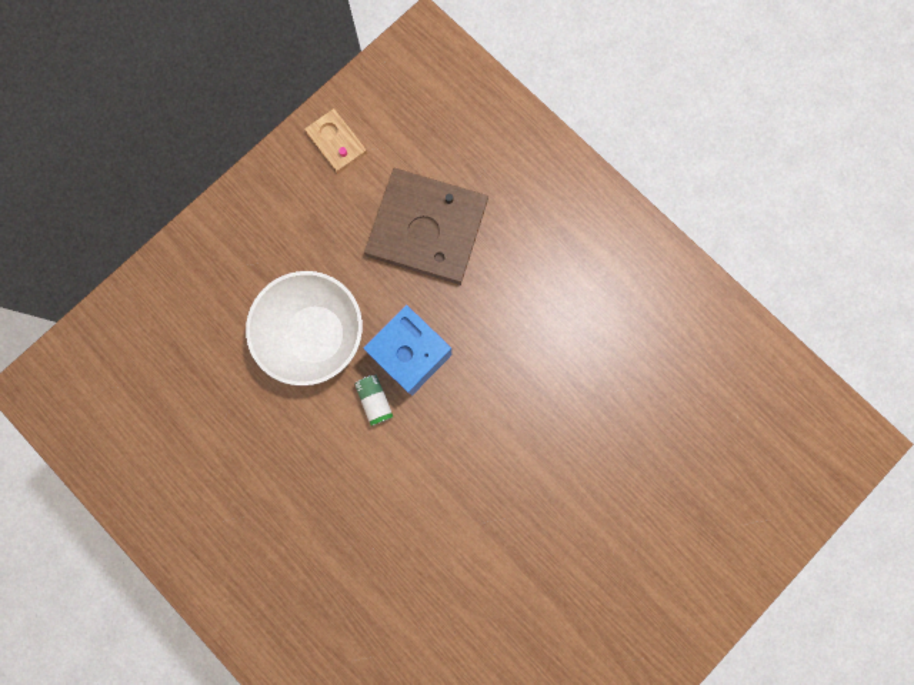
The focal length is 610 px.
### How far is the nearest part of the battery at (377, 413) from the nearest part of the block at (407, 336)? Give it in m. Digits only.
0.011

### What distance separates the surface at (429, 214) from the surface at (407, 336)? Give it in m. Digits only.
0.153

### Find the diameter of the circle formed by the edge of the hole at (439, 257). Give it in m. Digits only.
0.012

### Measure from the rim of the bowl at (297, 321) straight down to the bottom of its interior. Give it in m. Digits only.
0.046

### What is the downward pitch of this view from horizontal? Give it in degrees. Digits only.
82

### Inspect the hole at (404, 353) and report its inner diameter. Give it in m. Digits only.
0.017

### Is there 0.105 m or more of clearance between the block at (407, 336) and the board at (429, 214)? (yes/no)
no

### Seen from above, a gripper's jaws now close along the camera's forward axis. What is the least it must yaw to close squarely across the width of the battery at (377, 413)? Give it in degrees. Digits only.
67

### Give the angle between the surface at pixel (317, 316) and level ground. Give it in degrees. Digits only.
0

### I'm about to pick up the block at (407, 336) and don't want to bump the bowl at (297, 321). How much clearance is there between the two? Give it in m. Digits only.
0.007

